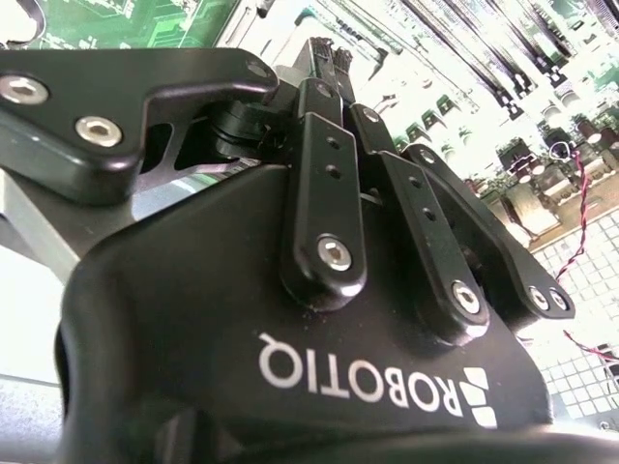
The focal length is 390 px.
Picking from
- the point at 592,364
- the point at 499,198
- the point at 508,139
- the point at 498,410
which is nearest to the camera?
the point at 498,410

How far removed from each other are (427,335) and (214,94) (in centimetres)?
8.1

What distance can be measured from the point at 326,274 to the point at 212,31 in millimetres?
136

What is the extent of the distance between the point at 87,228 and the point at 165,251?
0.020 m

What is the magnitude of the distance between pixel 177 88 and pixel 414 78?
120 mm

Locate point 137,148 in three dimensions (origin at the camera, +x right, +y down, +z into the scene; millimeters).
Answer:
(-34, -16, 76)

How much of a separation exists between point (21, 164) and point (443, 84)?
171 mm

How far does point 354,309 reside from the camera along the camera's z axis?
75mm

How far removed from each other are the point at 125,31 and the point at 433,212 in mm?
147

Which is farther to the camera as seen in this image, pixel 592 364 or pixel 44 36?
pixel 592 364

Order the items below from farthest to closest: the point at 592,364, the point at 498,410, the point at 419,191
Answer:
the point at 592,364 > the point at 419,191 > the point at 498,410

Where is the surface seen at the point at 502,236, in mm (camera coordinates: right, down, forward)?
(58, 2, 114)

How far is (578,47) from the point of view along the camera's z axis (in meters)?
0.167

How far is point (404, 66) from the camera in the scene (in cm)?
17.0

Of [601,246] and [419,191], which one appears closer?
[419,191]

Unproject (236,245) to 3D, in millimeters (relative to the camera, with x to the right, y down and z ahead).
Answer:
(-13, 3, 73)

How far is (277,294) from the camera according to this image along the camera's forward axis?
6.9cm

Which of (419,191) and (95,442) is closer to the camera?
(95,442)

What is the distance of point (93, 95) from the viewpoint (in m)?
0.079

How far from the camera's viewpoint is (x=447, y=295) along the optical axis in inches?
3.06

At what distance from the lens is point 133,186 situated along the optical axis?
82mm

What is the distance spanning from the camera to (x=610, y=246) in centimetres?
19.5

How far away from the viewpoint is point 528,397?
8.0 cm
